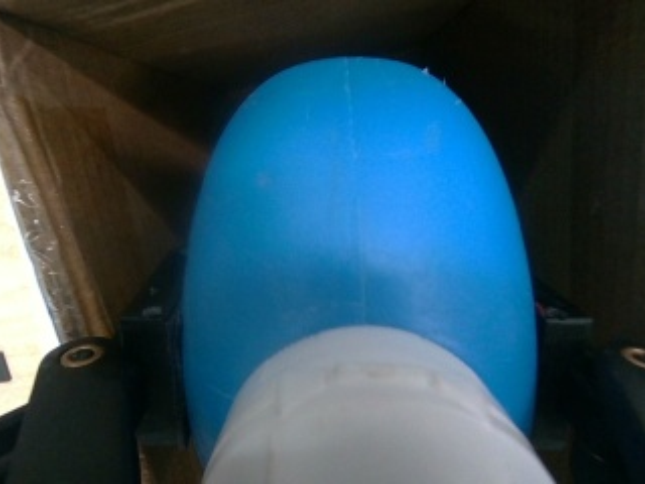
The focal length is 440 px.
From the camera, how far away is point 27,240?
6.6 centimetres

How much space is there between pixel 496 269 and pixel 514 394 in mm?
21

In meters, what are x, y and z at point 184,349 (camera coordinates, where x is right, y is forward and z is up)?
(-0.024, 0.076, -0.019)

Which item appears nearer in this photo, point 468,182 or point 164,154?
point 468,182

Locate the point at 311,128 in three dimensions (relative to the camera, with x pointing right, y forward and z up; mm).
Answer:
(-2, 74, 19)

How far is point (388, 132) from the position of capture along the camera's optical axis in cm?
7.5

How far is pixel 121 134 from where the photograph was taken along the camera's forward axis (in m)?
0.096

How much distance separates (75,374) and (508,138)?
4.32 inches

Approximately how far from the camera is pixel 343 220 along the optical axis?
0.070m

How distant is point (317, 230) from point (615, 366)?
0.156 feet

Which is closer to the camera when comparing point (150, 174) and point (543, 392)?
point (543, 392)

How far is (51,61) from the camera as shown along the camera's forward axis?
0.237 feet

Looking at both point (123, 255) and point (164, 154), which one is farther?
point (164, 154)

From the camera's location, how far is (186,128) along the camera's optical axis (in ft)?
0.464

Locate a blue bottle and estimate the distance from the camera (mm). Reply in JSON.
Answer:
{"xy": [357, 230], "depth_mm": 70}

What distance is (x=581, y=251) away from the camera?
92 mm

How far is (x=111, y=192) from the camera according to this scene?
89mm

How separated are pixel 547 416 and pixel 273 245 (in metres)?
0.058
